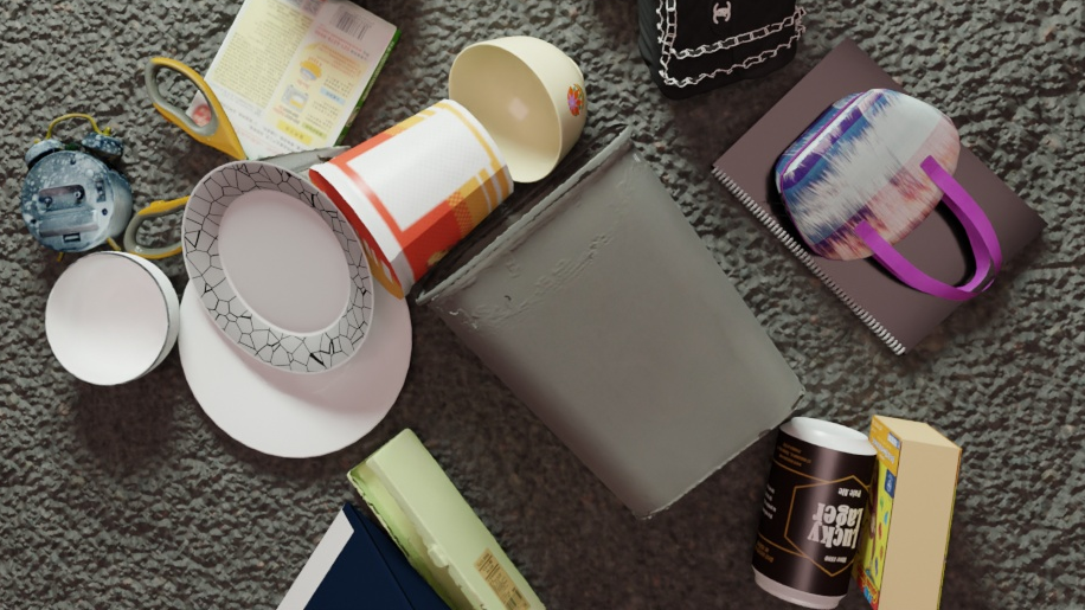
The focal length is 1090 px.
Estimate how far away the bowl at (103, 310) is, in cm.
94.0
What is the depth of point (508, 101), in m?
0.831
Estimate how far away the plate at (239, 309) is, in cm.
88.8
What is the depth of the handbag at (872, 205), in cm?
81.7
